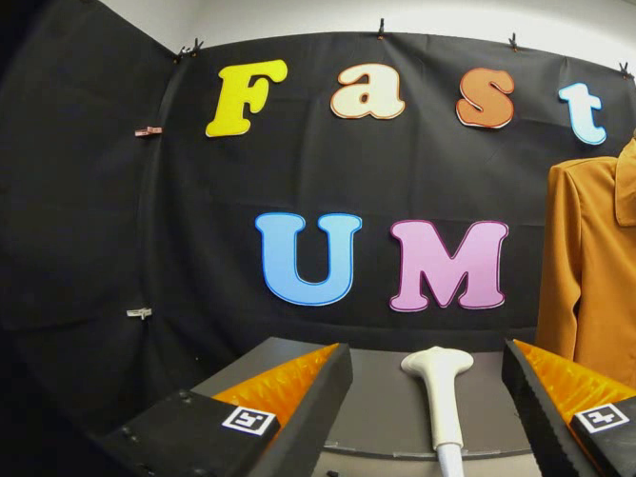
[request] Next: the point at (x=167, y=290) or the shirt at (x=632, y=278), which is closer to the camera?
[reply] shirt at (x=632, y=278)
[request] Estimate, in the real 3D scene, the distance from the point at (x=379, y=298) to the spot at (x=375, y=430). Use meters. Round it.
[reply] 0.65
[request] what is distance of the spot at (x=375, y=430) to the camera
Use meters. Round it.
[reply] 0.33
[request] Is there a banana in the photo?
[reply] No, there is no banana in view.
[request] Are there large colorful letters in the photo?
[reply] Yes, large letters in several colors are on display.
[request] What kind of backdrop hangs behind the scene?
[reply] A black cloth.
